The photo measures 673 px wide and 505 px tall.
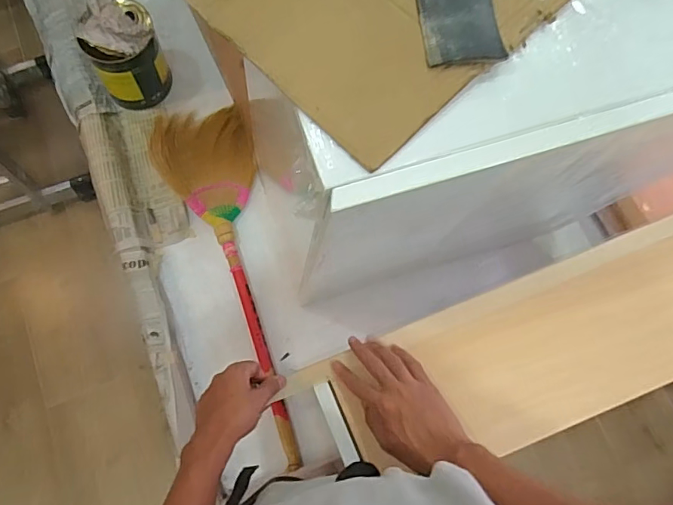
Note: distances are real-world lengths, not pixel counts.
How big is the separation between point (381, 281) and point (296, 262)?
0.601 feet

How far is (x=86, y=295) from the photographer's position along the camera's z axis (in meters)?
1.305

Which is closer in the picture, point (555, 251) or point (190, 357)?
point (190, 357)

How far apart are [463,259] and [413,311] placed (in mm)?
145

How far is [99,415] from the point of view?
1.255 meters

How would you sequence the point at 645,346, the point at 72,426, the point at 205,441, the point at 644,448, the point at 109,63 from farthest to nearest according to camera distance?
the point at 644,448
the point at 72,426
the point at 109,63
the point at 645,346
the point at 205,441

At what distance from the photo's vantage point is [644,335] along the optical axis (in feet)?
2.347

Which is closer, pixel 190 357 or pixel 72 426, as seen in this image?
pixel 190 357

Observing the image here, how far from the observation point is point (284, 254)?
1.071 m

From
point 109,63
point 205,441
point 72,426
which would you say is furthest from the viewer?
point 72,426

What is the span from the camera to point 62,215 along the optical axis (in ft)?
4.495

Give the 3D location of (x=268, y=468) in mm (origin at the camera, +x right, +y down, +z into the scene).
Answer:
(-143, 431, 991)

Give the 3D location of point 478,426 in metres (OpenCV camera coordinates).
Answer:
(0.168, 0.211, 0.643)

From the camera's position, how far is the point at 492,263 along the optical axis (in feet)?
3.458

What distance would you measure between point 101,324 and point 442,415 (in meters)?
1.052

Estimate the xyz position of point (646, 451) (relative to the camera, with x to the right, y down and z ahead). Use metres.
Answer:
(0.771, 0.503, 1.406)

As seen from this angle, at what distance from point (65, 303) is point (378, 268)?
894 millimetres

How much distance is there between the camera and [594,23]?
1.544ft

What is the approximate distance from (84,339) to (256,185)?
0.686 meters

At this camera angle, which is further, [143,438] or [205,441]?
[143,438]

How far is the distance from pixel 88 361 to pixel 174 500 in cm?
97.7

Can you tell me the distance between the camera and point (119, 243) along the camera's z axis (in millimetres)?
999

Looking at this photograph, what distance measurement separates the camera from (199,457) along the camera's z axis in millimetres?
486
